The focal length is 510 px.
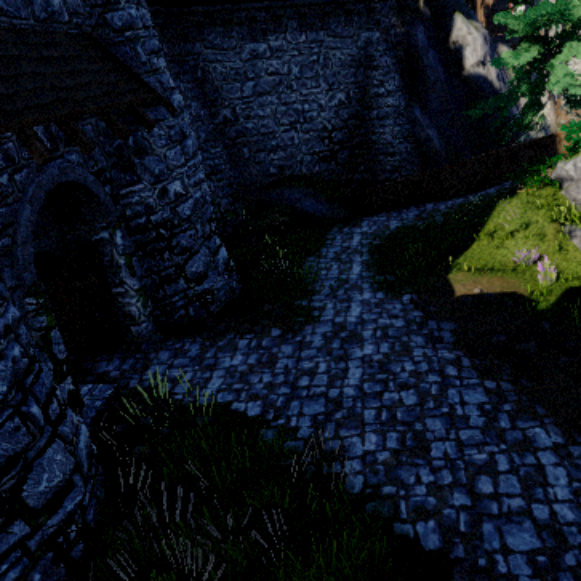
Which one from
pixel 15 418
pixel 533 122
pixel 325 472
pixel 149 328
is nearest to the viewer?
pixel 15 418

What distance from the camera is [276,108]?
20.2 m

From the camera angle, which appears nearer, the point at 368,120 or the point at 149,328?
the point at 149,328

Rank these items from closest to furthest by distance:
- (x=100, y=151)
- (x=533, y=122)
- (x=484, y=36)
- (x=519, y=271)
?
1. (x=100, y=151)
2. (x=519, y=271)
3. (x=533, y=122)
4. (x=484, y=36)

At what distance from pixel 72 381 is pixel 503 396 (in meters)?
7.28

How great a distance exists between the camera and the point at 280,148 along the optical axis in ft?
68.3

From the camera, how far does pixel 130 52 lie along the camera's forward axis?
11.2 m

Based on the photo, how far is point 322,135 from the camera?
21.3m

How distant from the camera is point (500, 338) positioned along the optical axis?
10.1 m

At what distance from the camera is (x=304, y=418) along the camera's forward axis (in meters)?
8.83

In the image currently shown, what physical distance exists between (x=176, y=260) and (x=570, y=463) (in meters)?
9.15

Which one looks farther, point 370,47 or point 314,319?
point 370,47

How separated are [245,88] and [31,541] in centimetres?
1713

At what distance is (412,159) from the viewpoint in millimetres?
21504

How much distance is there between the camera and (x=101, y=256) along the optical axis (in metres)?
11.0

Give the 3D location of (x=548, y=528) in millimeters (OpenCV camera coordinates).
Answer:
(3171, 2921, 6126)

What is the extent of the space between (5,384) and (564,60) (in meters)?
19.8

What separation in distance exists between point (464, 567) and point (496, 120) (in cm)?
1828

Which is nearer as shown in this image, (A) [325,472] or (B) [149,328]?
(A) [325,472]

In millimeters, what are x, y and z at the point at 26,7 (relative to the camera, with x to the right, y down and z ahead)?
(-4281, -4625, 8584)

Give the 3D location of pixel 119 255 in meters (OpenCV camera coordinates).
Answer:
(-3.60, -0.75, 11.08)

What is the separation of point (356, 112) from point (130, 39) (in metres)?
12.3

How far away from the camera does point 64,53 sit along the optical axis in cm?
882
